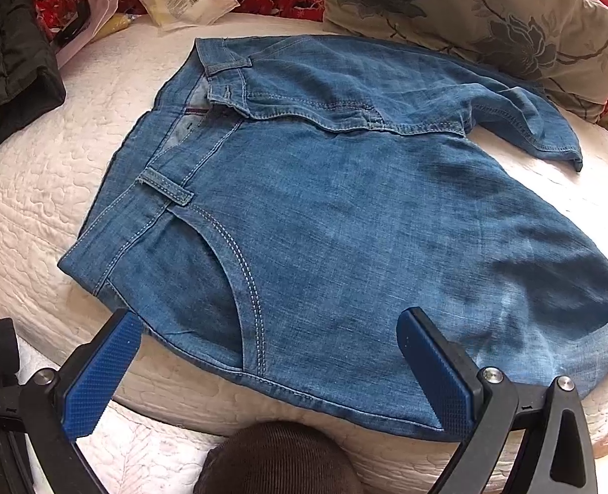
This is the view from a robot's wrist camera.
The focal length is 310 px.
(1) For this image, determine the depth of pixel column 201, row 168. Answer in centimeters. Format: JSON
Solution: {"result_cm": 23.0}
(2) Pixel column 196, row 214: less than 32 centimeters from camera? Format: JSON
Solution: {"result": true}
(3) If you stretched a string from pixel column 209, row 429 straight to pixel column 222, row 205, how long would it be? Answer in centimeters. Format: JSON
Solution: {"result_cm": 19.0}
